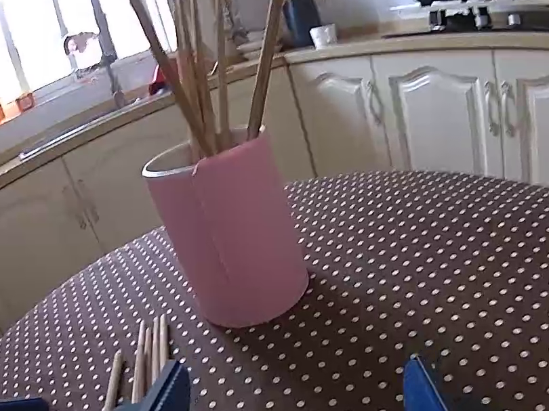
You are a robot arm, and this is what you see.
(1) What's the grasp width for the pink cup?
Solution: 8.0 cm.
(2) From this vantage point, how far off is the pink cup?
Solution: 24.6 cm.
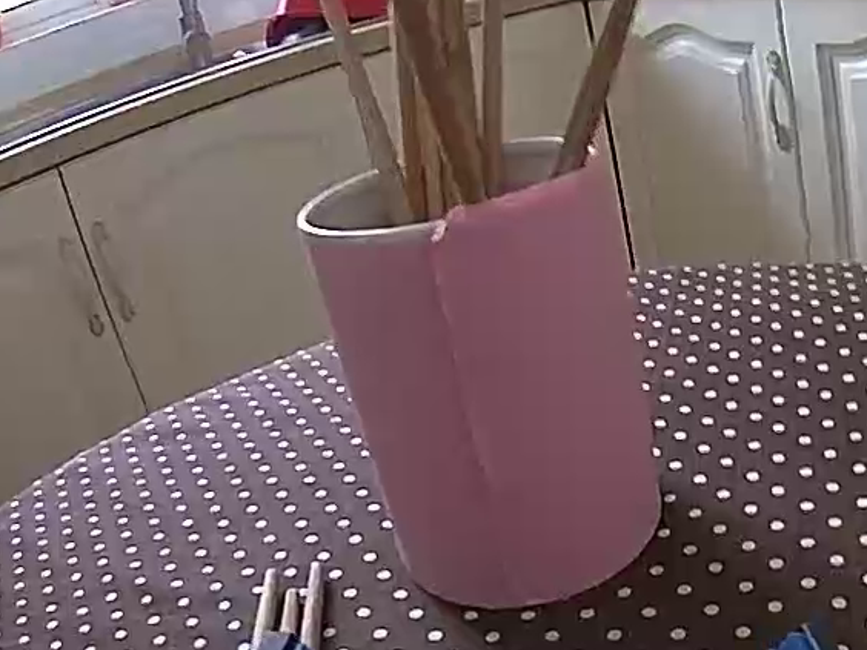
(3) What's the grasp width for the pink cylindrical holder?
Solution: 8.1 cm.
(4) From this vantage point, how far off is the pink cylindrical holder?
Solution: 23.7 cm.
